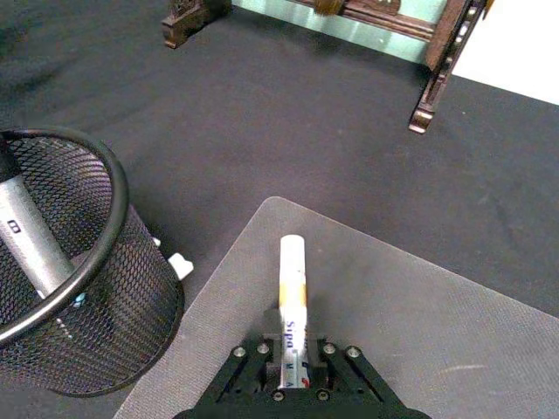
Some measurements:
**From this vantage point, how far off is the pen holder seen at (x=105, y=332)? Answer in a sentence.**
The depth of the pen holder seen at (x=105, y=332) is 0.126 metres.

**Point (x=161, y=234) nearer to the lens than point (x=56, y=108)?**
yes

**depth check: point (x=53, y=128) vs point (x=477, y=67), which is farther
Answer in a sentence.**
Out of point (x=53, y=128) and point (x=477, y=67), the one further from the camera is point (x=477, y=67).

